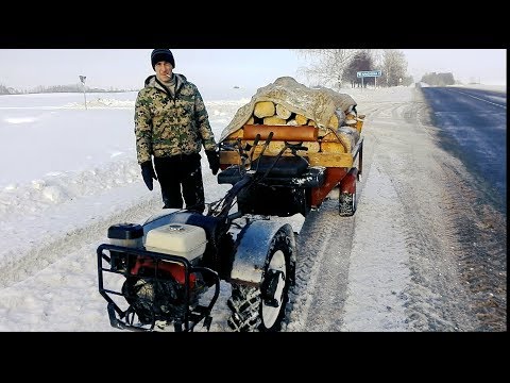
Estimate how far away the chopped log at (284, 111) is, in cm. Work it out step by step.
Edges: (275, 106), (290, 116)
True size ≈ 22.7 cm
Apparent size = √((290 - 275)² + (116 - 106)²) = 18 px
Focal length ≈ 410 px
Distance from the camera = focal length × true size / apparent size = 410 × 22.7 / 18 = 517.1 cm
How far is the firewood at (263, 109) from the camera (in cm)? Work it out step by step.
Edges: (253, 110), (275, 110)
True size ≈ 27.7 cm
Apparent size = 275 - 253 = 22 px
Distance from the camera = focal length × true size / apparent size = 410 × 27.7 / 22 = 516.2 cm
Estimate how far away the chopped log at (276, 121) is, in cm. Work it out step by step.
Edges: (263, 120), (285, 120)
True size ≈ 28.9 cm
Apparent size = 285 - 263 = 22 px
Distance from the camera = focal length × true size / apparent size = 410 × 28.9 / 22 = 538.6 cm
